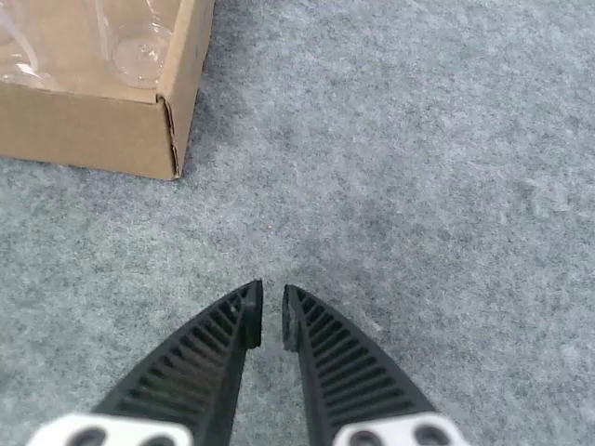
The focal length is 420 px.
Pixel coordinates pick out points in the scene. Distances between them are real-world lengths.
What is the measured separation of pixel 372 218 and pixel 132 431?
142 mm

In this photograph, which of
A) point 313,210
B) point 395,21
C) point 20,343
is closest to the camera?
point 20,343

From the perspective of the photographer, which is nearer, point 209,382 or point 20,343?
point 209,382

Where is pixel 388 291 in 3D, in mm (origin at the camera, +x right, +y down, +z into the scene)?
(36, 29, 183)

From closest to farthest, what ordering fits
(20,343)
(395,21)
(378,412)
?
1. (378,412)
2. (20,343)
3. (395,21)

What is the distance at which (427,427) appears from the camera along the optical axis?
0.076 m

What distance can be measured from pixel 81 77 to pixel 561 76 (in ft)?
0.854

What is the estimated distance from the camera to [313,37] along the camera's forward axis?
0.744ft

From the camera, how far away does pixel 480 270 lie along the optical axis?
0.638 ft

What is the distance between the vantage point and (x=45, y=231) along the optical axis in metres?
0.166

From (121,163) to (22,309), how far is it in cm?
6.5

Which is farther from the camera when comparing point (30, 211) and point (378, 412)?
point (30, 211)

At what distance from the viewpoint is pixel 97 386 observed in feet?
0.492

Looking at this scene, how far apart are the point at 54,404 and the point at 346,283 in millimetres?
116

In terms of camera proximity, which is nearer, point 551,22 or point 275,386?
point 275,386

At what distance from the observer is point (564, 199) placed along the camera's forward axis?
0.716ft

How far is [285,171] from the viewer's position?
0.195 meters

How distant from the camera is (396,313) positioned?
18.0 cm

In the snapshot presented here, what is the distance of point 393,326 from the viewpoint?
17.7cm

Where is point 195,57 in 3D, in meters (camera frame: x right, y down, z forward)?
(-0.046, -0.069, 0.174)

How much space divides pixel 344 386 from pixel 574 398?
5.76 inches

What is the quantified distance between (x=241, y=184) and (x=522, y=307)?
139 mm

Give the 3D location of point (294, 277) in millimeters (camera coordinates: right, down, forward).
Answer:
(-5, 23, 177)
